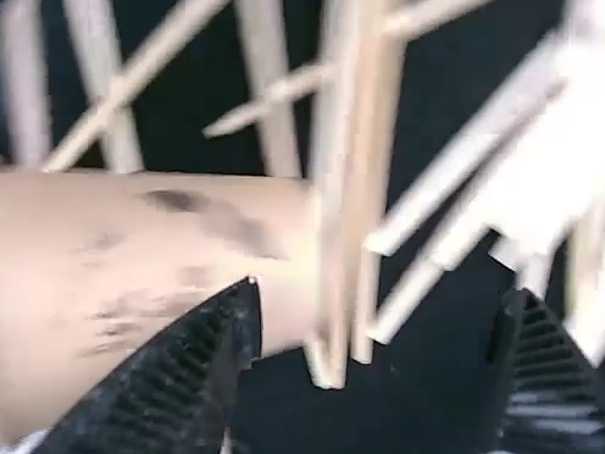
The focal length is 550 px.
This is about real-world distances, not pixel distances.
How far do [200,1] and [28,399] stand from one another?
12.1 cm

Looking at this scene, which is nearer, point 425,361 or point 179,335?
point 179,335

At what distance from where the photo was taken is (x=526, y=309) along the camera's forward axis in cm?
11.5

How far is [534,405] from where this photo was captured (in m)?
0.090

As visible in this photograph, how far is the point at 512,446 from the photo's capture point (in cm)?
8.2

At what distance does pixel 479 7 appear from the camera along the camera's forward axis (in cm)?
18.1

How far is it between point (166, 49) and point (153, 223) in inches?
2.67

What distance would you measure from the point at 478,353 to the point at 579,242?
57mm

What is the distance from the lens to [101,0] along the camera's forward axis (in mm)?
170

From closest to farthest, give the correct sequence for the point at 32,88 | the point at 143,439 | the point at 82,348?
the point at 143,439 → the point at 82,348 → the point at 32,88

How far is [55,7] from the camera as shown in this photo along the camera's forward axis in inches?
6.65

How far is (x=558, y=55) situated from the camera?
0.186 m

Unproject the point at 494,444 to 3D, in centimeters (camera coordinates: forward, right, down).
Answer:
(8.2, 2.9, 3.3)

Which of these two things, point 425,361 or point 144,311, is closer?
point 144,311

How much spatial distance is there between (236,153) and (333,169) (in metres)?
0.033

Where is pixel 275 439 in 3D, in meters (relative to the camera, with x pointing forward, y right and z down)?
(0.216, -0.011, 0.084)

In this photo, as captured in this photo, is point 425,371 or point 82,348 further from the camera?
point 425,371

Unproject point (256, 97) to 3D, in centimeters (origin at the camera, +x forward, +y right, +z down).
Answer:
(18.1, -1.5, -4.3)

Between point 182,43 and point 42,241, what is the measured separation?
81mm

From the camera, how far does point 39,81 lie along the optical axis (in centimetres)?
17.4

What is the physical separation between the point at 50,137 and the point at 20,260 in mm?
69

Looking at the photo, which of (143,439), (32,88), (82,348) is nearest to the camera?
(143,439)

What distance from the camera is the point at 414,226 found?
19.7 centimetres
